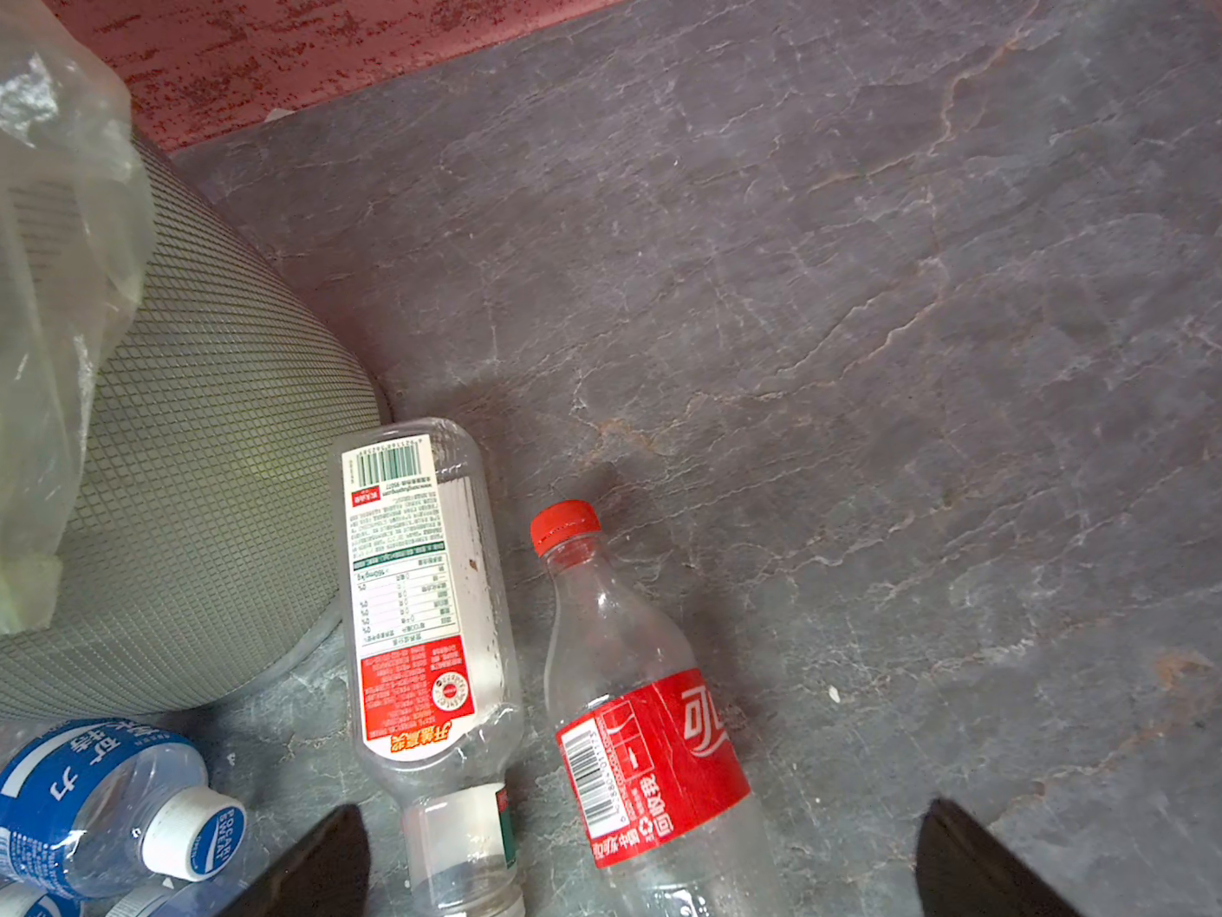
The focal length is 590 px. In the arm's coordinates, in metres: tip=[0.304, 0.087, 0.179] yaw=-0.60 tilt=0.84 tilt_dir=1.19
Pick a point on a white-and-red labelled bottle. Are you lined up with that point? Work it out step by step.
White-and-red labelled bottle: at (671, 810)
Where the gripper would land if lowered vertically: (706, 781)
Gap right in the picture ≈ -0.012 m
Gap up in the picture ≈ -0.009 m
Picture right, in the arm's axes = (cos(yaw), sin(yaw)) = (cos(-0.60), sin(-0.60)) = (0.825, -0.565)
Picture up, in the arm's axes = (-sin(yaw), cos(yaw)) = (0.565, 0.825)
Move = gap right · picture right + gap up · picture up = -0.012 · (0.825, -0.565) + (-0.009) · (0.565, 0.825) = (-0.015, -0.001) m
Goal = tip + move = (0.304, 0.087) + (-0.015, -0.001) = (0.289, 0.086) m
Distance to move = √((-0.015)² + (-0.001)²) = 0.015 m
Lined up (within 0.02 m)? 0.015 < 0.02, so yes
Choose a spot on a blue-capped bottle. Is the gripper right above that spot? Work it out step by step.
Blue-capped bottle: at (87, 807)
Where the gripper would land if lowered vertically: (706, 781)
Gap right in the picture ≈ -0.248 m
Gap up in the picture ≈ -0.012 m
Picture right, in the arm's axes = (cos(yaw), sin(yaw)) = (cos(-0.60), sin(-0.60)) = (0.825, -0.565)
Picture up, in the arm's axes = (-sin(yaw), cos(yaw)) = (0.565, 0.825)
Move = gap right · picture right + gap up · picture up = -0.248 · (0.825, -0.565) + (-0.012) · (0.565, 0.825) = (-0.211, 0.130) m
Goal = tip + move = (0.304, 0.087) + (-0.211, 0.130) = (0.093, 0.217) m
Distance to move = √((-0.211)² + 0.130²) = 0.248 m
Lined up (within 0.02 m)? 0.248 ≥ 0.02, so no
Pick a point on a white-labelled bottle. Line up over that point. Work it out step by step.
White-labelled bottle: at (433, 659)
Where the gripper would land if lowered vertically: (706, 781)
Gap right in the picture ≈ -0.102 m
Gap up in the picture ≈ 0.039 m
Picture right, in the arm's axes = (cos(yaw), sin(yaw)) = (cos(-0.60), sin(-0.60)) = (0.825, -0.565)
Picture up, in the arm's axes = (-sin(yaw), cos(yaw)) = (0.565, 0.825)
Move = gap right · picture right + gap up · picture up = -0.102 · (0.825, -0.565) + 0.039 · (0.565, 0.825) = (-0.062, 0.090) m
Goal = tip + move = (0.304, 0.087) + (-0.062, 0.090) = (0.242, 0.177) m
Distance to move = √((-0.062)² + 0.090²) = 0.109 m
Lined up before the move (within 0.02 m)? 0.109 ≥ 0.02, so no
